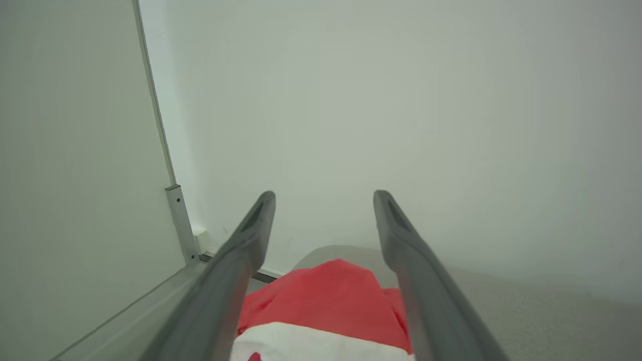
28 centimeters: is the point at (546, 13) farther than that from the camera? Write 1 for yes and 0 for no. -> 1
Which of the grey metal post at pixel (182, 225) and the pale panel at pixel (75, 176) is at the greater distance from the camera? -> The grey metal post
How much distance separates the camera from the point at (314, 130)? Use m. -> 0.618 meters
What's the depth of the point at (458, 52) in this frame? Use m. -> 0.459 meters
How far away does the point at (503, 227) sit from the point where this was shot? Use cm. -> 51.8 centimeters
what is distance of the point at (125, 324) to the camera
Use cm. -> 73.6 centimeters
